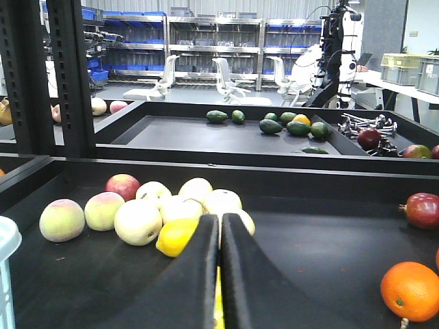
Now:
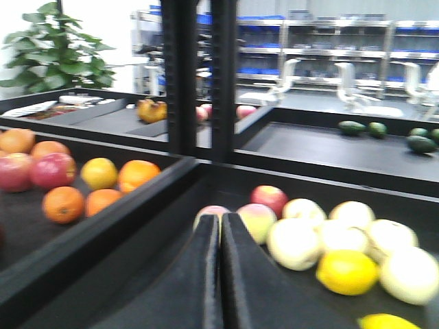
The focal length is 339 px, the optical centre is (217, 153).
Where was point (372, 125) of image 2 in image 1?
[234, 112]
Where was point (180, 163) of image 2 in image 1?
[29, 163]
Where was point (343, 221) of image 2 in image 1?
[183, 196]
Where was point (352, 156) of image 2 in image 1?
[213, 141]
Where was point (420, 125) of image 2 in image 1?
[273, 110]
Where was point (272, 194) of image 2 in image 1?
[123, 181]
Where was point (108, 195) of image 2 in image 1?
out of view
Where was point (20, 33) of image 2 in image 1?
out of view
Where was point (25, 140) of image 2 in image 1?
out of view
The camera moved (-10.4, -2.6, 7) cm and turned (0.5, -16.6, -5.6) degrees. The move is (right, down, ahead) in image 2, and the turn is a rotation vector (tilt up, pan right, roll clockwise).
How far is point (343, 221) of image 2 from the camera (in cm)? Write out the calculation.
In image 1: (183, 196)
Lens distortion: small
Corrected for the turn = (183, 196) rotated by (-0.5, 16.6, 5.6) degrees = (278, 201)
Parallax in x = 278 − 343 = -65 px
Pixels from centre = 278 − 217 = 61 px
Depth = (focal length × move right − pixels from centre × move ahead) ÷ parallax = (339 × (-10.4) − 61 × 7) ÷ (-65) = (-3525.6 − 427) ÷ (-65) = -3952.6 ÷ (-65) = 60.8 cm
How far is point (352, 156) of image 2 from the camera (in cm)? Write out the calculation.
In image 1: (213, 141)
Lens distortion: small
Corrected for the turn = (213, 141) rotated by (-0.5, 16.6, 5.6) degrees = (315, 148)
Parallax in x = 315 − 352 = -37 px
Pixels from centre = 315 − 217 = 98 px
Depth = (focal length × move right − pixels from centre × move ahead) ÷ parallax = (339 × (-10.4) − 98 × 7) ÷ (-37) = (-3525.6 − 686) ÷ (-37) = -4211.6 ÷ (-37) = 113.8 cm
